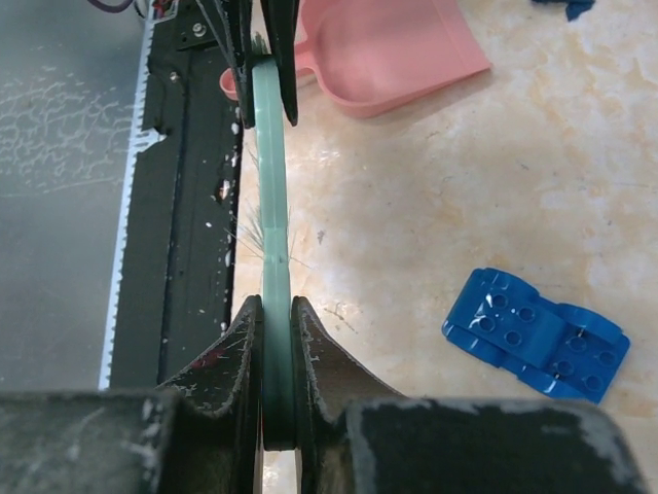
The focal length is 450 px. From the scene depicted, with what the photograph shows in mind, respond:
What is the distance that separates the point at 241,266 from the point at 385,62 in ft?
0.697

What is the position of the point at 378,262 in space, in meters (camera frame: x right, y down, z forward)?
(0.037, 0.012, 0.343)

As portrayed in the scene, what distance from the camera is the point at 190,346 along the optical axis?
373 millimetres

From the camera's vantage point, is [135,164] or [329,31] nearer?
[329,31]

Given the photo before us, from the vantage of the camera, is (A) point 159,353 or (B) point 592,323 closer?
(B) point 592,323

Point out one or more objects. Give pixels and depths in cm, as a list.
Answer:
- handle [277,256]: 14.0 cm

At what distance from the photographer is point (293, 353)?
3.91 inches

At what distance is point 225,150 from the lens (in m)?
0.411

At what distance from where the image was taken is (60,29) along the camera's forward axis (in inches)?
21.00

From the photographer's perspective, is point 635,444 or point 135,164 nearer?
point 635,444

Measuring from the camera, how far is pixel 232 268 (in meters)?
0.384

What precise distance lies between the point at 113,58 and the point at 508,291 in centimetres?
47.6

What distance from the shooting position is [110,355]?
39.2cm

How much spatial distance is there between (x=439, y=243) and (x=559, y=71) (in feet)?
0.500

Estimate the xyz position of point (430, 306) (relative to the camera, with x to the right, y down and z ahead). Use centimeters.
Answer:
(7.2, 4.2, 32.4)

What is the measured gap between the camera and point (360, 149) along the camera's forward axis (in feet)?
1.215

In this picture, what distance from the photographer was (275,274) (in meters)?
0.137

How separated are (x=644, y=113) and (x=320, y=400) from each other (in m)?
0.339
